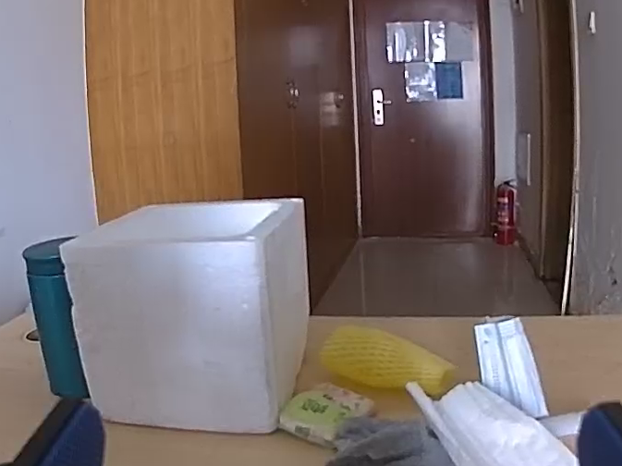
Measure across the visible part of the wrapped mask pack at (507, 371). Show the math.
Real size ~ 4.6 cm
Endpoints: (480, 379), (536, 364)
Size in the image = sqrt((536 - 480)**2 + (379 - 364)**2) = 58 px
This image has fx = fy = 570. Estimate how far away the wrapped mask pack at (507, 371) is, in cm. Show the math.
Depth = focal length * real size / size in the image = 570 * 4.6 / 58 = 45.2 cm
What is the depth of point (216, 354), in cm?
41.3
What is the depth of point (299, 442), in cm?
41.7
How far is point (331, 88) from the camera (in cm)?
325.7
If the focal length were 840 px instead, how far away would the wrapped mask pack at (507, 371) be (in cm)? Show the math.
Depth = focal length * real size / size in the image = 840 * 4.6 / 58 = 66.6 cm
